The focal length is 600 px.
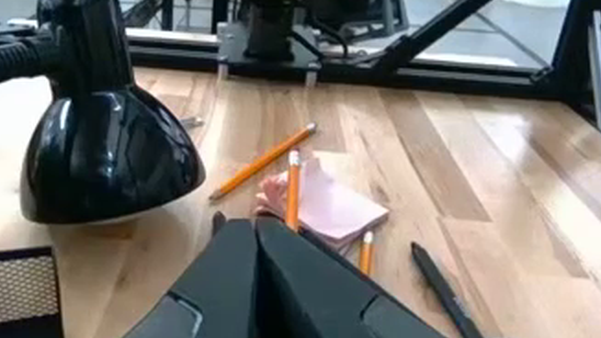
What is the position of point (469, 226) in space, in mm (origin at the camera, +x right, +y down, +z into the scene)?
(126, 44, 481)

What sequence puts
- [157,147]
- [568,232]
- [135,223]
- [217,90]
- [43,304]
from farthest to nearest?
1. [217,90]
2. [568,232]
3. [135,223]
4. [157,147]
5. [43,304]

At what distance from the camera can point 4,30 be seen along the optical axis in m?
0.753

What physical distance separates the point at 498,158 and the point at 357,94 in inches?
7.62

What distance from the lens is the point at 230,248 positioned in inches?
3.55

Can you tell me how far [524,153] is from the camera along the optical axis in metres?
0.623

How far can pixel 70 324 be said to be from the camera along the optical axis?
323 mm

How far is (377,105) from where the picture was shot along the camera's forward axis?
2.319 feet

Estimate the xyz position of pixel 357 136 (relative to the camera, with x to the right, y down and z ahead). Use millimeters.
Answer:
(55, -33, 614)

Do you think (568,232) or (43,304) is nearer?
(43,304)

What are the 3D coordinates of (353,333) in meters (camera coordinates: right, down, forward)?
(0.005, 0.018, 0.067)

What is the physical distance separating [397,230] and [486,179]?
0.139 metres

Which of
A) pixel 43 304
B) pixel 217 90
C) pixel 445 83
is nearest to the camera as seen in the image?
pixel 43 304

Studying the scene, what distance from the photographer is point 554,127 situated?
2.294ft

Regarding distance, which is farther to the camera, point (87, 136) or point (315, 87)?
point (315, 87)

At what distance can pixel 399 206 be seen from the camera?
1.621 feet

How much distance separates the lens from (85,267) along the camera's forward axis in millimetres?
370

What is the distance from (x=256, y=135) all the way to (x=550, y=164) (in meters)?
0.281

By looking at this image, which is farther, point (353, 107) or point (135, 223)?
point (353, 107)

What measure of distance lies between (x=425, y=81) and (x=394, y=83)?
0.125ft

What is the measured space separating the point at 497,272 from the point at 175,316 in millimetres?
392

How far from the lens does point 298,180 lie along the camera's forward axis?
42.5 cm

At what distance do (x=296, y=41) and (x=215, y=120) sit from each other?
0.214 meters
